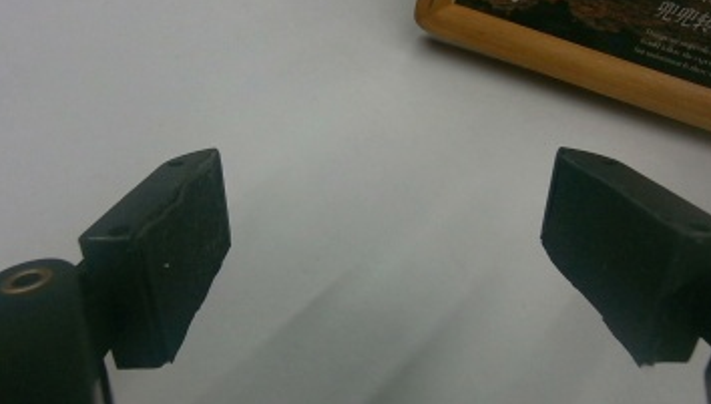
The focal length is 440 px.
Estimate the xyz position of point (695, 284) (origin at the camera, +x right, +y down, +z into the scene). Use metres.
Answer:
(0.051, 0.012, 0.064)

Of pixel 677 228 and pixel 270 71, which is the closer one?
pixel 677 228

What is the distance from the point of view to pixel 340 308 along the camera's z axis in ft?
0.424

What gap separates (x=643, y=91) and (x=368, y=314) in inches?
5.71

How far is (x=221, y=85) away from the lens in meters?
0.180

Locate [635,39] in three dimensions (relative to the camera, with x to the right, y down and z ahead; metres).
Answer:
(0.114, -0.066, 0.173)

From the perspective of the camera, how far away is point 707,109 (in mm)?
169

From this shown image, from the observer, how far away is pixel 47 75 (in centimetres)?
17.6

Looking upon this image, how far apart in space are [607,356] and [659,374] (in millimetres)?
15

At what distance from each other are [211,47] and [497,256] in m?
0.149

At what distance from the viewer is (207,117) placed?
0.169m

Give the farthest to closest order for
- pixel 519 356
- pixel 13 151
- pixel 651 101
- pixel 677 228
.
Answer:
pixel 651 101 > pixel 13 151 > pixel 519 356 > pixel 677 228

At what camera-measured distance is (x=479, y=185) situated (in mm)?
160

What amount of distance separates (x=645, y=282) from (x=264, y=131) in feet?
0.438

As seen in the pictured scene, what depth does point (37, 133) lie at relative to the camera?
6.23 inches

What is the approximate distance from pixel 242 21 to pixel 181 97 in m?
0.056

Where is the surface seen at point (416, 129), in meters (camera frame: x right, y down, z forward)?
(0.024, -0.029, 0.174)

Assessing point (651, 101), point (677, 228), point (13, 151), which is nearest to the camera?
point (677, 228)

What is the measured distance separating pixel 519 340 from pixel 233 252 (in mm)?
90

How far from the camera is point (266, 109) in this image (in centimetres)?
17.4

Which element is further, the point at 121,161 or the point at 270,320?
the point at 121,161

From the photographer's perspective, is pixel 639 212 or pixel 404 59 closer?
pixel 639 212

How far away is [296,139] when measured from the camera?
166mm
